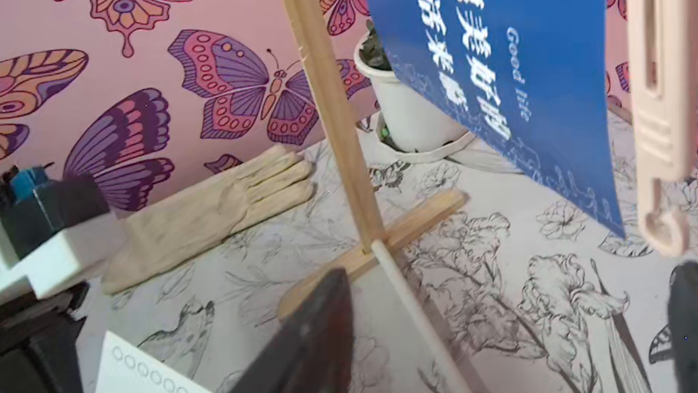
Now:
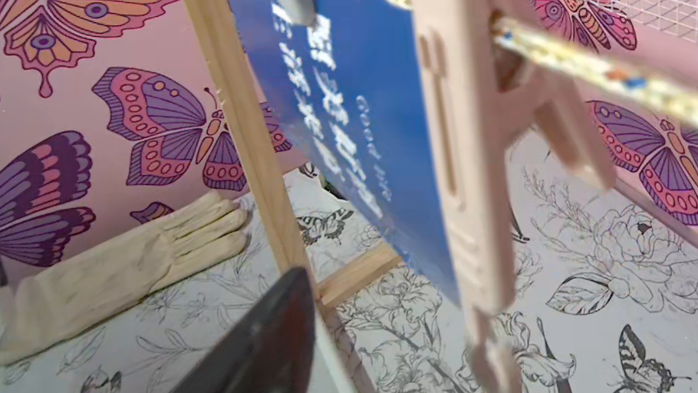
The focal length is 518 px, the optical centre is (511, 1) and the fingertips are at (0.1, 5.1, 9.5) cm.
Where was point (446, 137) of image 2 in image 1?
[652, 42]
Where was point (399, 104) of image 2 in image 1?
[559, 32]
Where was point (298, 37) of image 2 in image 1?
out of view
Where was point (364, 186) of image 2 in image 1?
[496, 110]
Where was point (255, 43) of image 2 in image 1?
out of view
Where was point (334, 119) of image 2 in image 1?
[473, 52]
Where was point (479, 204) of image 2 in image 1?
[678, 93]
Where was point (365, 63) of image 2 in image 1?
out of view
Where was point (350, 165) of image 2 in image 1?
[483, 93]
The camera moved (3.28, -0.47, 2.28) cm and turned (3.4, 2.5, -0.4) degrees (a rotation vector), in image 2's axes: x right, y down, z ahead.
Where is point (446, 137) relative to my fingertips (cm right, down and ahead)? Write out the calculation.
Match in image 1: (652, 42)
Lens distortion: small
Without the rotation = (652, 42) rotated by (-3.4, -2.5, 0.4) degrees = (628, 73)
Disparity in x = 628 - 446 = 182 px
Pixels from centre = 628 - 511 = 117 px
Depth = (focal length · move right - pixels from centre · move ahead) / disparity = (518 · 3.28 - 117 · 2.28) / 182 = (1699.04 - 266.76) / 182 = 1432.28 / 182 = 7.9 cm
Right of the camera ≈ -1.0 cm
Down from the camera ≈ 1.9 cm
From the fingertips = (right, down, depth) - fingertips = (-1.0, 1.9, 7.9) - (0.1, 5.1, 9.5) = (-1.1, -3.2, -1.6) cm
Between the fingers? no
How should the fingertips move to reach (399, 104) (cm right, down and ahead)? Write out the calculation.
Match in image 1: (559, 32)
Lens distortion: small
Without the rotation = (559, 32) rotated by (-3.4, -2.5, 0.4) degrees = (536, 63)
Disparity in x = 536 - 399 = 137 px
Pixels from centre = 536 - 511 = 25 px
Depth = (focal length · move right - pixels from centre · move ahead) / disparity = (518 · 3.28 - 25 · 2.28) / 137 = (1699.04 - 57) / 137 = 1642.04 / 137 = 12.0 cm
Right of the camera ≈ -2.6 cm
Down from the camera ≈ 2.2 cm
From the fingertips = (right, down, depth) - fingertips = (-2.6, 2.2, 12.0) - (0.1, 5.1, 9.5) = (-2.7, -2.9, 2.5) cm
Between the fingers? no
